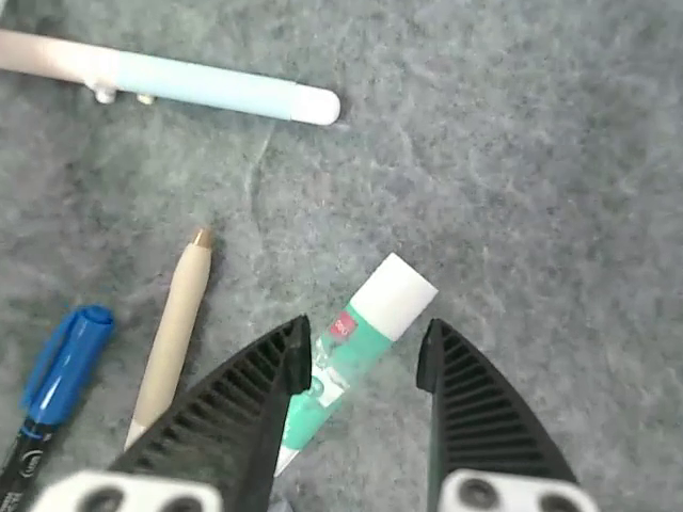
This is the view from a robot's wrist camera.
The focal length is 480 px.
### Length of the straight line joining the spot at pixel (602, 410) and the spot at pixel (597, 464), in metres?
0.020 metres

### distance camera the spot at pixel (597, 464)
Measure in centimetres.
17.0 centimetres

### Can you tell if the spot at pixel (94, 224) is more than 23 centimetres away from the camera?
Nope

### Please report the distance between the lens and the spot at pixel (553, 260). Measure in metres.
0.167 metres

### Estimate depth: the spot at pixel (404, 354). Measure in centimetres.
16.8 centimetres

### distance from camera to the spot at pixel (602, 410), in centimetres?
16.9 centimetres

